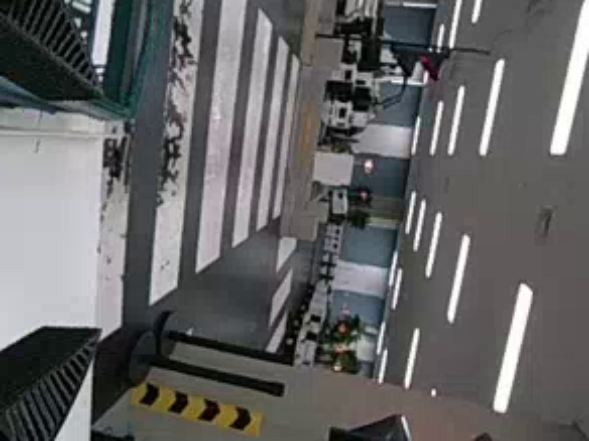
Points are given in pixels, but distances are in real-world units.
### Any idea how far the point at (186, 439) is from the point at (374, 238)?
12.94 metres

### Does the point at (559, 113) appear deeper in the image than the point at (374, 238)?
no

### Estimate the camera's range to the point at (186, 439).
2.55 metres

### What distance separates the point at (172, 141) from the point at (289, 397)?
1.75 metres

